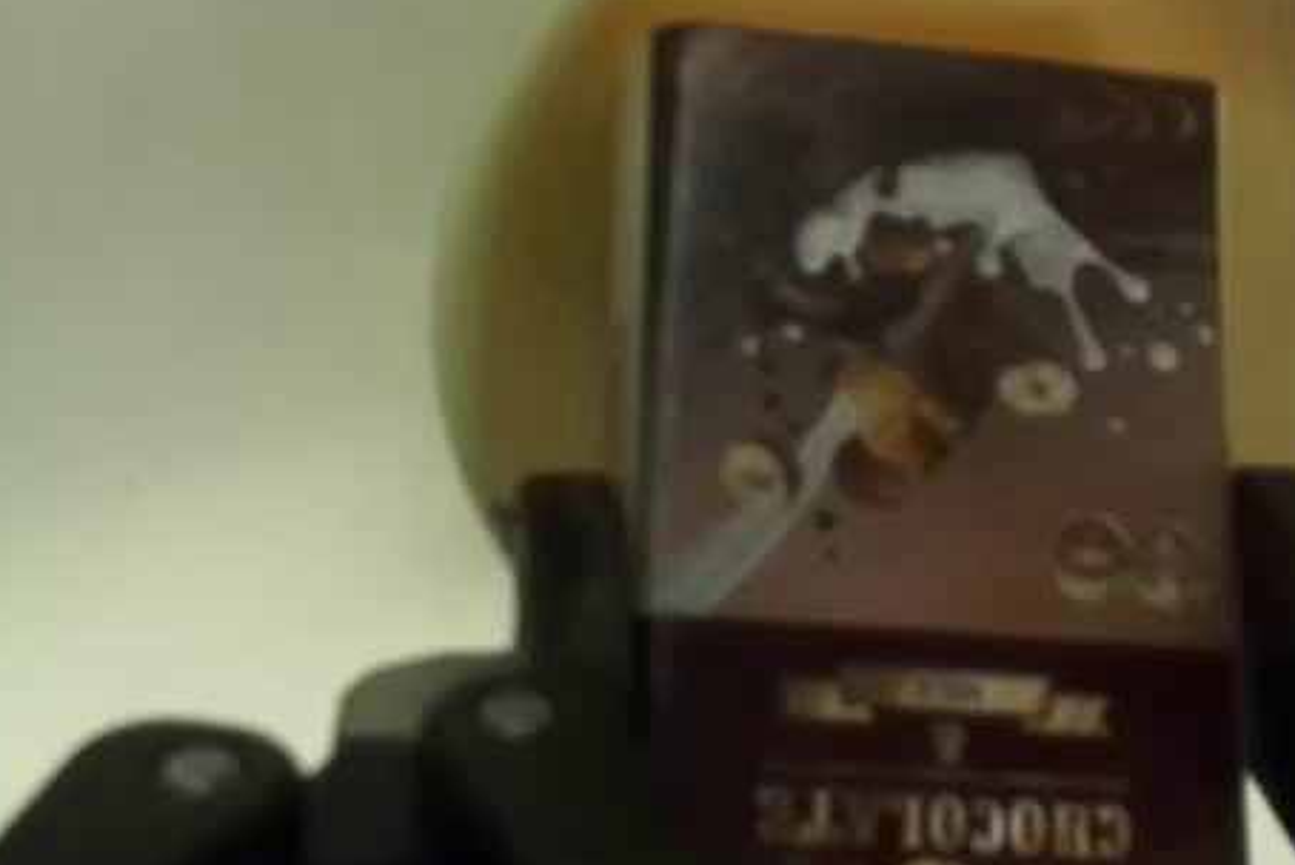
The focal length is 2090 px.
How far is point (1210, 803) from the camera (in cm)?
14.5
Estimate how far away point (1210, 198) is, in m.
0.155
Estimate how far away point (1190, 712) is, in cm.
14.7
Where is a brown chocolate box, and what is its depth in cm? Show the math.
Pixel: (914, 221)
Edge pixels: (631, 530), (1224, 506)
Size in pixels = sqrt((1224 - 631)^2 + (530 - 506)^2) = 593 px
Actual size ≈ 4.3 cm
Distance = focal length * actual size / size in pixels = 2090 * 4.3 / 593 = 15.2 cm
